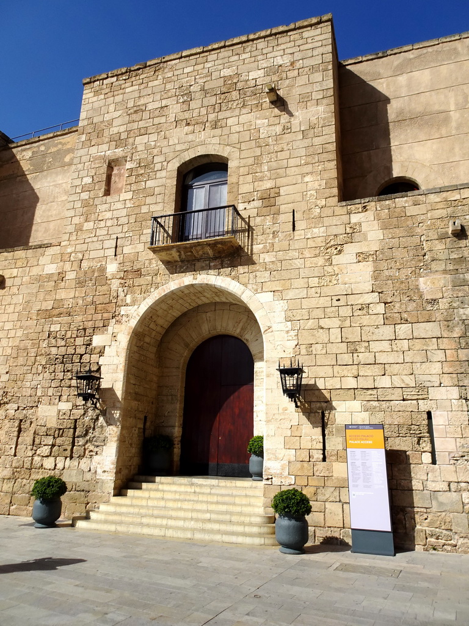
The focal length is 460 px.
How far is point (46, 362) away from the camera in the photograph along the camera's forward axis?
9508 millimetres

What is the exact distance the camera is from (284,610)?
392cm

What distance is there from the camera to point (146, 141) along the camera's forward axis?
1034 centimetres

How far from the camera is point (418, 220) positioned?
305 inches

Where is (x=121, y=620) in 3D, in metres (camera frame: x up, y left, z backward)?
(-2.41, 0.88, -3.61)

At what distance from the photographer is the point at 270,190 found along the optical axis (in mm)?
8891

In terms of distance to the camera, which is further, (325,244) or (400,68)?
(400,68)

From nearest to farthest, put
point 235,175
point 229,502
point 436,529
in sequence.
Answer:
point 436,529, point 229,502, point 235,175

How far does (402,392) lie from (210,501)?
360 cm

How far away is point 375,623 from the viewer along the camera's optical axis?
3.66m

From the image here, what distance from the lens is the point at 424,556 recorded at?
20.0 feet

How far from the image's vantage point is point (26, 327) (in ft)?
32.8

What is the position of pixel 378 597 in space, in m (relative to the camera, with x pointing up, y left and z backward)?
(-2.66, -1.35, -4.30)

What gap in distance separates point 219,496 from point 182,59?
9377 mm

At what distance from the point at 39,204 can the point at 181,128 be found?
4652mm

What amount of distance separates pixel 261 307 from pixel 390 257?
2.36 metres

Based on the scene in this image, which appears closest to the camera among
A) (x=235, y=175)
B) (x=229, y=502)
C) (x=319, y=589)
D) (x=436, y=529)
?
(x=319, y=589)

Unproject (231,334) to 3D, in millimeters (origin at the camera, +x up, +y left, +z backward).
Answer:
(-457, 60, -9992)

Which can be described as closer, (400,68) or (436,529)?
(436,529)

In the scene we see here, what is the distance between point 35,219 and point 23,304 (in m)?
2.97

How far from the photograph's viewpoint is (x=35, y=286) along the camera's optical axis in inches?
402

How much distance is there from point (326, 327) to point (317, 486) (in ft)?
8.26
